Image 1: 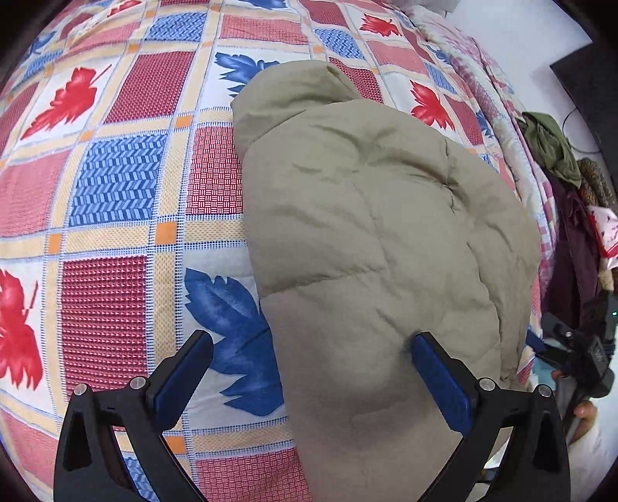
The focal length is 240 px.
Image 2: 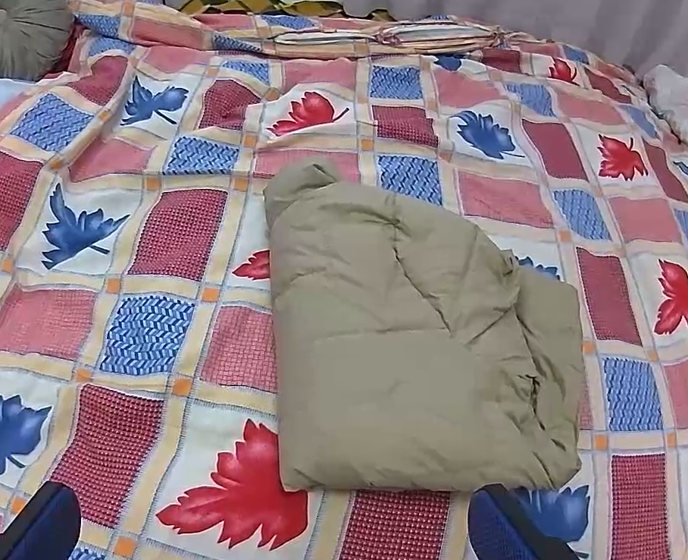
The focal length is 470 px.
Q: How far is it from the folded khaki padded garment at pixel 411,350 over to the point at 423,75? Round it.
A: 25 inches
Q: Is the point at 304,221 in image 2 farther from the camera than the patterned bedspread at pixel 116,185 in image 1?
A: yes
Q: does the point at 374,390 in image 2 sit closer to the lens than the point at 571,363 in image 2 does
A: yes
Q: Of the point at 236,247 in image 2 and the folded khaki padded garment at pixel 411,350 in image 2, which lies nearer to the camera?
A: the folded khaki padded garment at pixel 411,350 in image 2
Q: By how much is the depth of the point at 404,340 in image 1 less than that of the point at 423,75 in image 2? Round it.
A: 28 inches
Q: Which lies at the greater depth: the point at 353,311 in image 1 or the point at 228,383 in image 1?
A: the point at 228,383 in image 1
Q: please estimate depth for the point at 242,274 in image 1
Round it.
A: 7 inches
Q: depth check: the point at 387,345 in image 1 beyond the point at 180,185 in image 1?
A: no
